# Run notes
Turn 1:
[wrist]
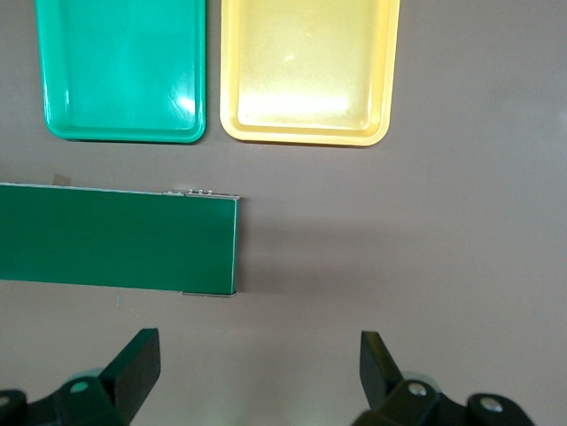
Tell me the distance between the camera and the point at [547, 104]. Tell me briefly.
Close to 55.7 cm.

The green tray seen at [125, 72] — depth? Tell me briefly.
That's 54.5 cm.

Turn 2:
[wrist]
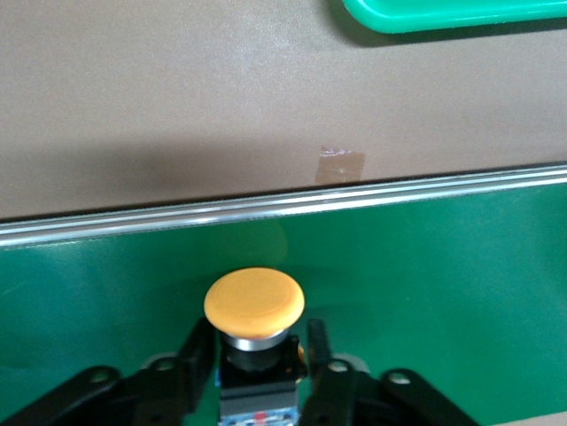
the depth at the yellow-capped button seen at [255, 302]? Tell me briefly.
Roughly 13.4 cm from the viewpoint.

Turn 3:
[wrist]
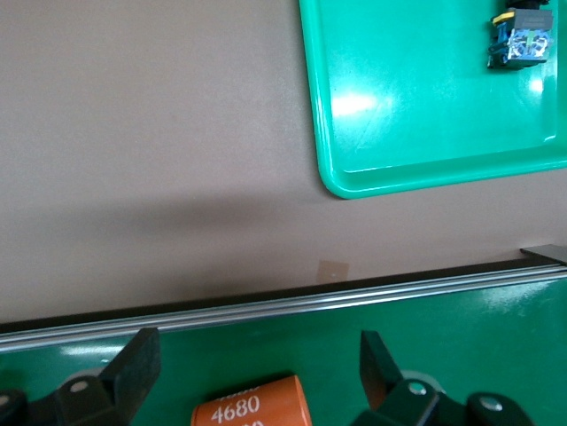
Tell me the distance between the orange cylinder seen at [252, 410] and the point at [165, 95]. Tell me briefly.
The distance is about 25.8 cm.

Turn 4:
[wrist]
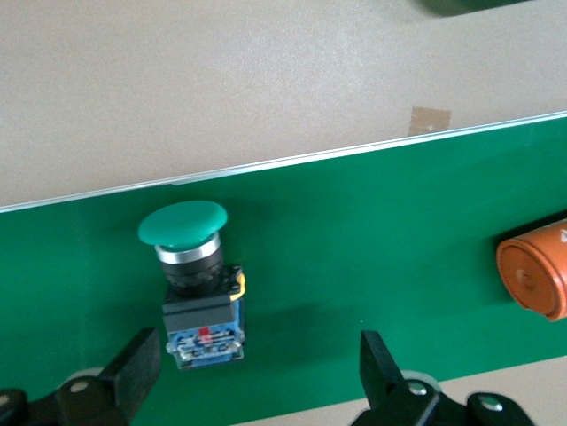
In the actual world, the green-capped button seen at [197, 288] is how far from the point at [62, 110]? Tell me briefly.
It comes to 15.8 cm.

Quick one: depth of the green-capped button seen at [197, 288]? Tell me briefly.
Maybe 15.9 cm.

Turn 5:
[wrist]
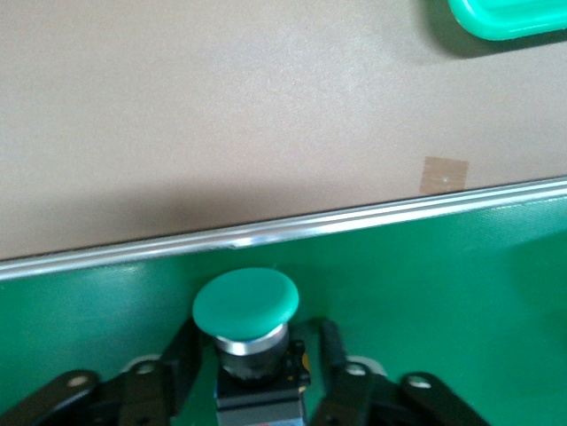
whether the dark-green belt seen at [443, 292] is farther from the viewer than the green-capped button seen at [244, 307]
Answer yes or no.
Yes

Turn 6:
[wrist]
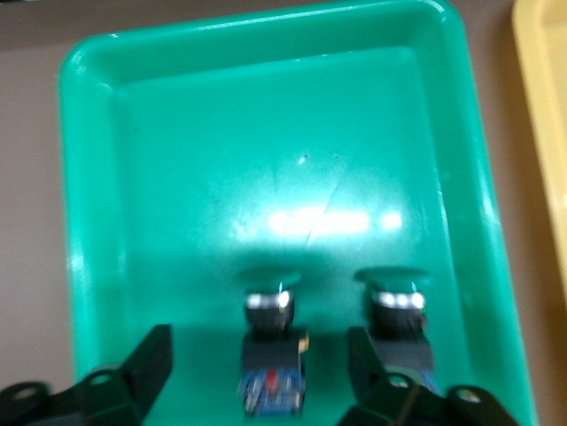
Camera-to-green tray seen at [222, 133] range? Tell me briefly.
The green tray seen at [222, 133] sits about 22.9 cm away.

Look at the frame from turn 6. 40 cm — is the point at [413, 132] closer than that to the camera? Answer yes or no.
Yes

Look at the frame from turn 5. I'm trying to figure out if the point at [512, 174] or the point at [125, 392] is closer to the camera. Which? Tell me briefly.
The point at [125, 392] is closer to the camera.

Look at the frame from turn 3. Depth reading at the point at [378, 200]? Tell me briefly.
Roughly 31.9 cm.

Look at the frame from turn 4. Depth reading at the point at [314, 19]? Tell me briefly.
It's about 22.1 cm away.

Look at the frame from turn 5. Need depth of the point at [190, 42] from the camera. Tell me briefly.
Maybe 19.0 cm.

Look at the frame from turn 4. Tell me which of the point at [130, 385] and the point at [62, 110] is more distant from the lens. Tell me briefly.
The point at [62, 110], by depth.

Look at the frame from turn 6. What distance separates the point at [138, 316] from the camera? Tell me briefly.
21.8 cm from the camera.

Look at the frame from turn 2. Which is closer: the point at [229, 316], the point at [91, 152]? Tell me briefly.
The closer one is the point at [229, 316].

